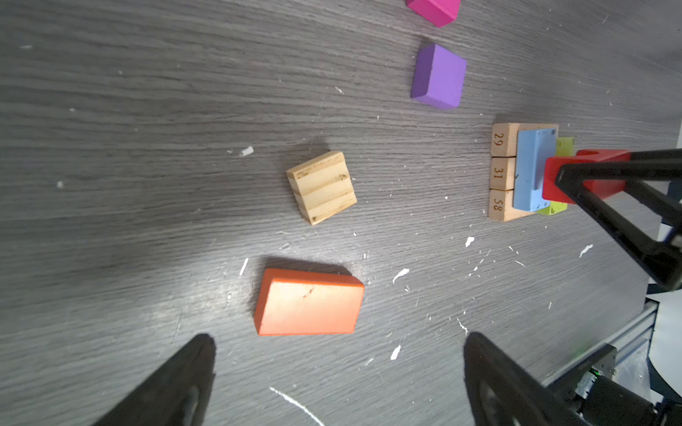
[request] Farther one, the surface at (x=321, y=350) or the surface at (x=223, y=121)? Reply in plain English.
[reply] Comparing the surface at (x=321, y=350) with the surface at (x=223, y=121), the object at greater depth is the surface at (x=321, y=350).
[request] is the surface at (x=479, y=6) nearer to camera compared to the surface at (x=582, y=32)
Reply YES or NO.
[reply] YES
[request] What's the straight distance from the surface at (x=223, y=121) over to the surface at (x=582, y=32) (inches)? Roughly is fine. Reply in plain English.
[reply] The actual distance between the surface at (x=223, y=121) and the surface at (x=582, y=32) is close to 14 inches.
[request] Identify the one closer to the camera: the surface at (x=359, y=351) or the surface at (x=132, y=42). Reply in plain English.
[reply] Of the surface at (x=359, y=351) and the surface at (x=132, y=42), the camera is closer to the surface at (x=132, y=42).
[request] Please tell me the depth of the surface at (x=238, y=137) as seen from the camera. Answer in inches. Roughly is fine. Reply in plain English.
[reply] The estimated depth of the surface at (x=238, y=137) from the camera is 5 inches.
[request] What is the Euclidean distance between the surface at (x=359, y=351) and the surface at (x=238, y=137) (inches)? Roughly is fine. Reply in plain English.
[reply] Straight-line distance, the surface at (x=359, y=351) to the surface at (x=238, y=137): 6 inches.
